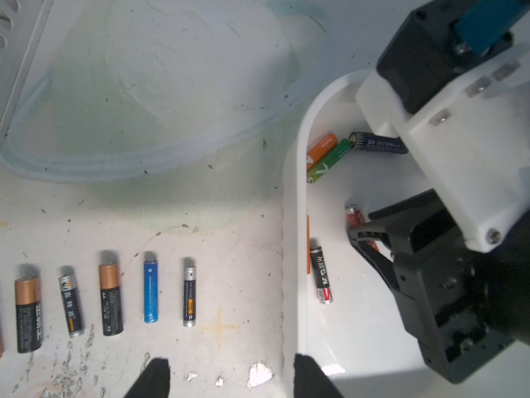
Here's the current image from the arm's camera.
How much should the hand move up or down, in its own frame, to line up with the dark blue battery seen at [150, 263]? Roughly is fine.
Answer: Down by 34 millimeters
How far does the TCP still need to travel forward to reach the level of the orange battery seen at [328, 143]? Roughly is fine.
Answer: 142 millimeters
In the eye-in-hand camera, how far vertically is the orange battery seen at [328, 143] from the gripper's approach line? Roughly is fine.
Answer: Up by 38 millimeters
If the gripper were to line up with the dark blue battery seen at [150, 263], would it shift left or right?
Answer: Left
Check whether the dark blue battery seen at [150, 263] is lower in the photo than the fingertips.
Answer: No
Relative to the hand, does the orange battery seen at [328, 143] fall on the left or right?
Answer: Right
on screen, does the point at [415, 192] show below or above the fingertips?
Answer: Above
